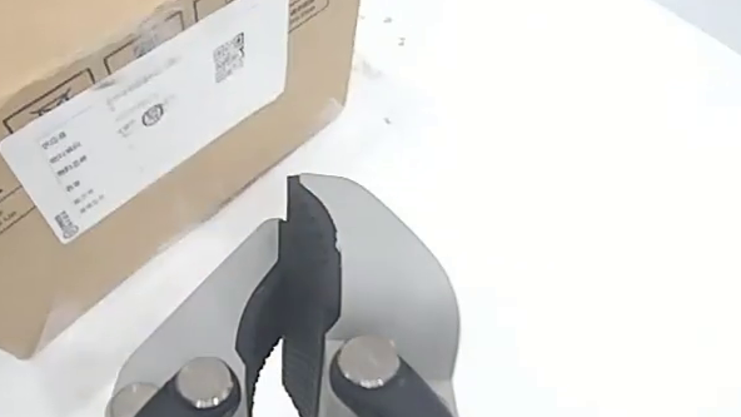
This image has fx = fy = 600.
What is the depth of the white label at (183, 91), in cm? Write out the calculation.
Actual size ≈ 12.7 cm
Opposite edges: (28, 195), (287, 23)
Size in pixels = sqrt((287 - 28)^2 + (195 - 23)^2) = 311 px
Distance from the camera = focal length * actual size / size in pixels = 600 * 12.7 / 311 = 24.5 cm
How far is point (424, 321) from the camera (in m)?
0.10
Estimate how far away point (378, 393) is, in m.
0.08
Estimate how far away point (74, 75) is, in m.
0.20
